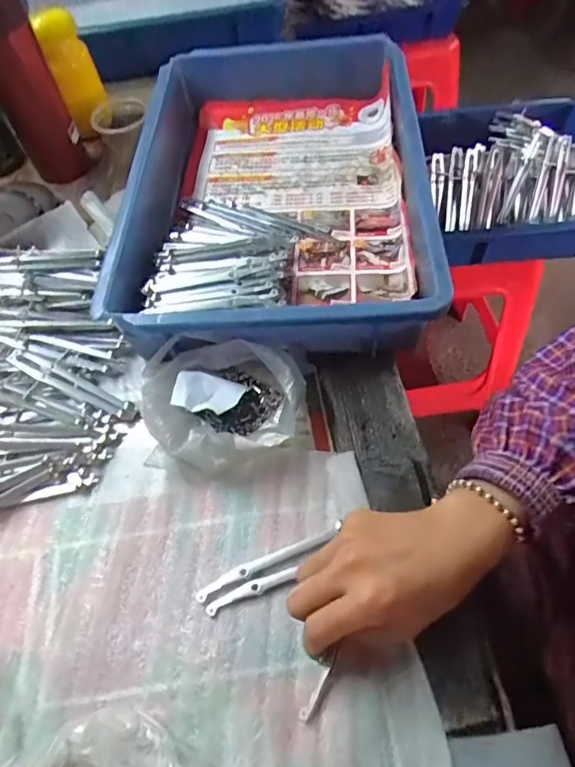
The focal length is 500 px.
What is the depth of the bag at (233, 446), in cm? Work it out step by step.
Endpoints: (141, 398), (305, 398)
True size ≈ 13.5 cm
Size in the image = 305 − 141 = 164 px
Distance = focal length × true size / size in the image = 500 × 13.5 / 164 = 41.2 cm
